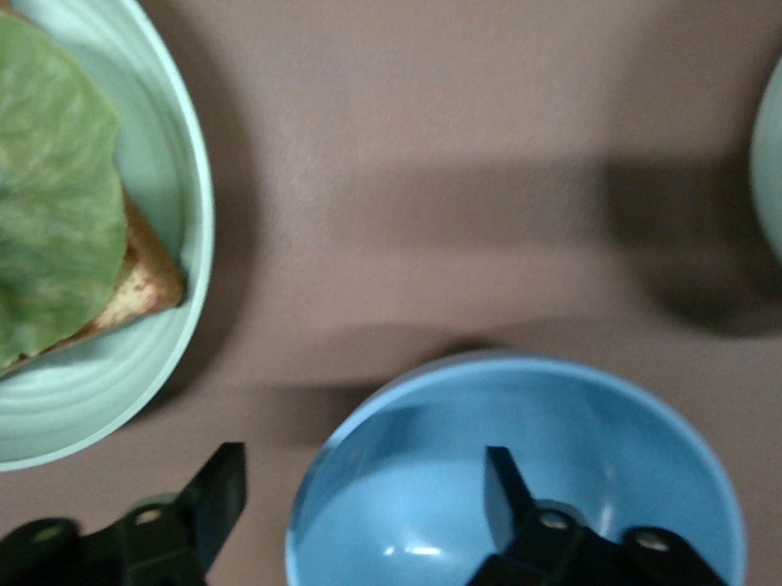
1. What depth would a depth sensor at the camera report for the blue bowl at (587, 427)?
17.8 centimetres
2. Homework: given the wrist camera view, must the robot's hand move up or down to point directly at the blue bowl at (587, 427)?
Up
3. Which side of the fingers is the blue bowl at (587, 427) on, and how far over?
Right by 8.3 centimetres
